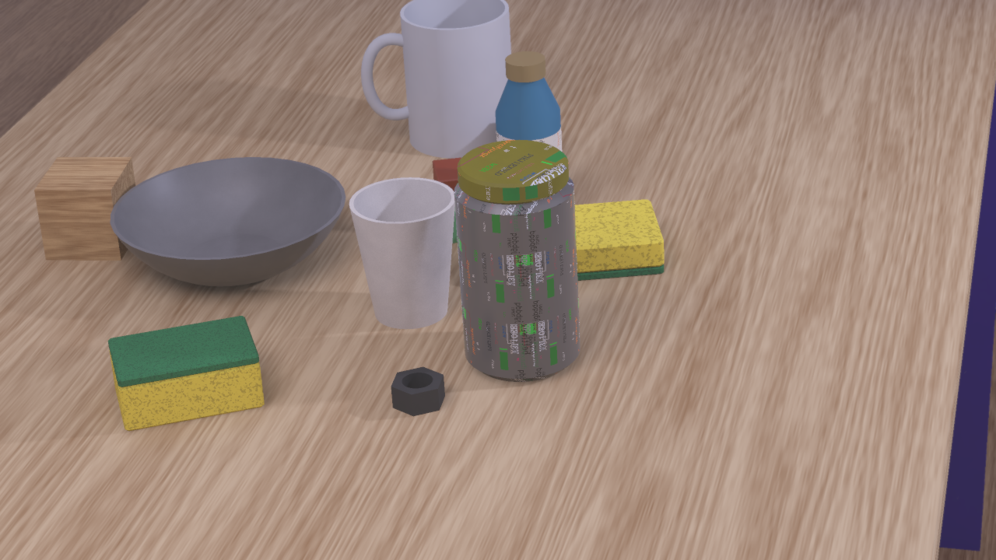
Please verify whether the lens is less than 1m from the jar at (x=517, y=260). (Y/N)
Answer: N
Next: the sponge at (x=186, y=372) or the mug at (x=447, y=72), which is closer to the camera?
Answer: The sponge
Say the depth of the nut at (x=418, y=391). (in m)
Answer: 1.43m
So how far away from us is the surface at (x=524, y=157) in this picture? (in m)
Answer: 1.43m
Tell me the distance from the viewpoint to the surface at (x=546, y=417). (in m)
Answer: 1.42m
